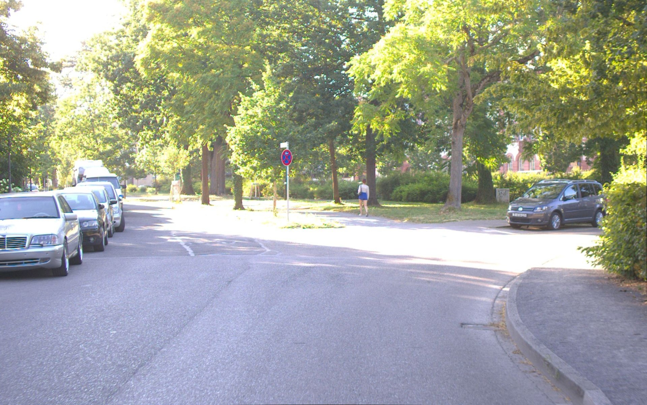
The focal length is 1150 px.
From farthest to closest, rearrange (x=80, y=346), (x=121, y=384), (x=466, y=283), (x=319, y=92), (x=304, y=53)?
(x=304, y=53) → (x=319, y=92) → (x=466, y=283) → (x=80, y=346) → (x=121, y=384)

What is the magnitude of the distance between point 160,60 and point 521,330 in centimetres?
5179

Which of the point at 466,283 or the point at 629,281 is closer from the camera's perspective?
the point at 629,281

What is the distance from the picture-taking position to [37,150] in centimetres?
5030

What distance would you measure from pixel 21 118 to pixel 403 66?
13798mm

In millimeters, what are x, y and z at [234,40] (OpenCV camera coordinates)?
(-5076, -9134, 67258)

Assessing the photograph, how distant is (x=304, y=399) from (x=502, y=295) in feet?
29.5

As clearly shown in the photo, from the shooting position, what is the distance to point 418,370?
9856mm

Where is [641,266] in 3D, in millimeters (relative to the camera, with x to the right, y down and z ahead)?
(4493, 954, 16222)

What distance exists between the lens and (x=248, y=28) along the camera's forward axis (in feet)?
194

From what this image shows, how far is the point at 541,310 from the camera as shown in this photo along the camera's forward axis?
543 inches

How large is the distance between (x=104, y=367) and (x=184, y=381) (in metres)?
0.96

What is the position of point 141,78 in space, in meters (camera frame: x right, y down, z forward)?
(-10.93, -7.19, 70.02)

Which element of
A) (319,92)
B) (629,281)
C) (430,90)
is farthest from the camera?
(319,92)

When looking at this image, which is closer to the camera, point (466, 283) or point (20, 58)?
point (466, 283)

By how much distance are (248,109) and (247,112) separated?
0.90 feet

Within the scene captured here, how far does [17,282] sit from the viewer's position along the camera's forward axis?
18619mm

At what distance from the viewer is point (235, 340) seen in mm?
11268

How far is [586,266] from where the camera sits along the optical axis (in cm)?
2038

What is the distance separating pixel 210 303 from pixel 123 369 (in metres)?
5.03

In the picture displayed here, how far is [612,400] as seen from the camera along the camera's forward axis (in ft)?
26.3

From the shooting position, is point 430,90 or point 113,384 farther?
point 430,90

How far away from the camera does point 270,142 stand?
4816 centimetres
